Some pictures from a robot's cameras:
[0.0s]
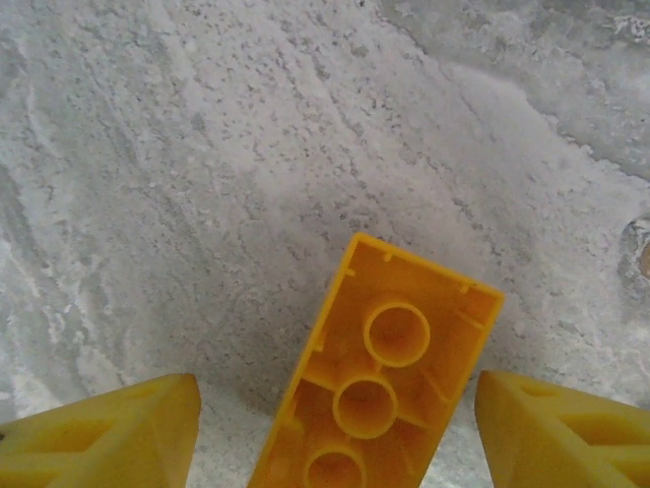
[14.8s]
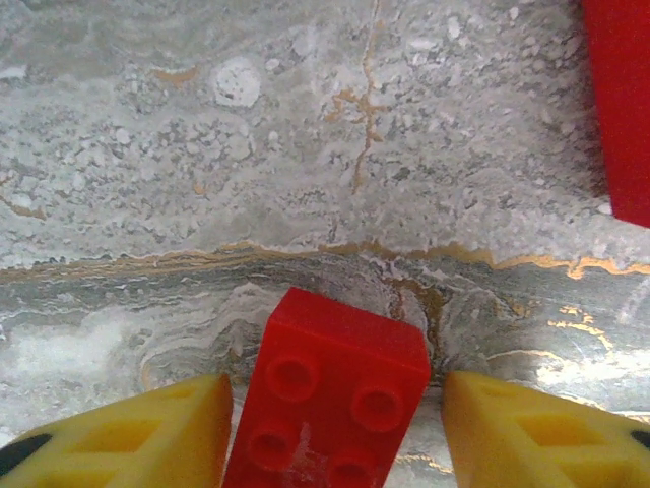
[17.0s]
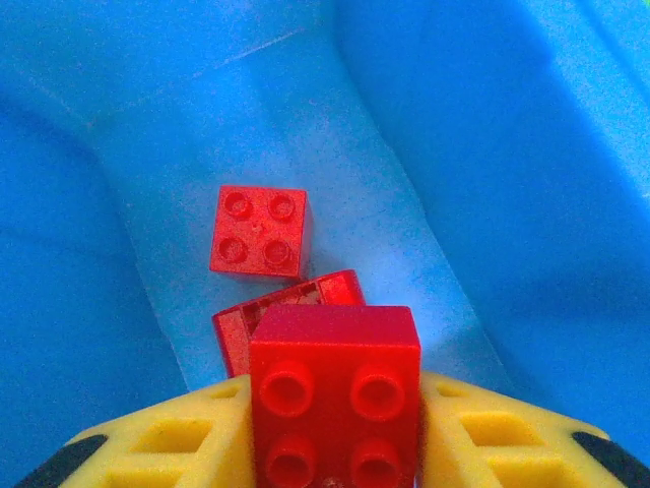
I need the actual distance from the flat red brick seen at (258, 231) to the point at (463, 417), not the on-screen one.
9.5 centimetres

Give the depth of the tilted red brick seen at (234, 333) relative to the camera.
14.7 centimetres

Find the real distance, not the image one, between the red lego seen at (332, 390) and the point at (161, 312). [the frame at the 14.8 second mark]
4.9 centimetres

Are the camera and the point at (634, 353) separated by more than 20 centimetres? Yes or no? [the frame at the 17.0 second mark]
No

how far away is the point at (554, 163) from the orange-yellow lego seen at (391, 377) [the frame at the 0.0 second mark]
6.5 centimetres

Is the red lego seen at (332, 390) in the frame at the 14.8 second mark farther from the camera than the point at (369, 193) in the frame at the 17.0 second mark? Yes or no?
No

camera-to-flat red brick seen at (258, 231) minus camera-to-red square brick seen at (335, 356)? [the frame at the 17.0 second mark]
7.1 centimetres

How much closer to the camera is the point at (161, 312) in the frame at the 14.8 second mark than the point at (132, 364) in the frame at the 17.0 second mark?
4.1 centimetres

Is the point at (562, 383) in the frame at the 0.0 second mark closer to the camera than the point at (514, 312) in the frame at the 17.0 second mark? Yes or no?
Yes

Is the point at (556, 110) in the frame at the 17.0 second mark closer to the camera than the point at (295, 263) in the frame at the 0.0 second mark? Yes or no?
Yes

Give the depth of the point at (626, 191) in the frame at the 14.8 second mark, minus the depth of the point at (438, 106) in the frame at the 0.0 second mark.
-2.8 centimetres

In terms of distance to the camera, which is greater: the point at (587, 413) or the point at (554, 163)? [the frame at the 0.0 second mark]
The point at (554, 163)

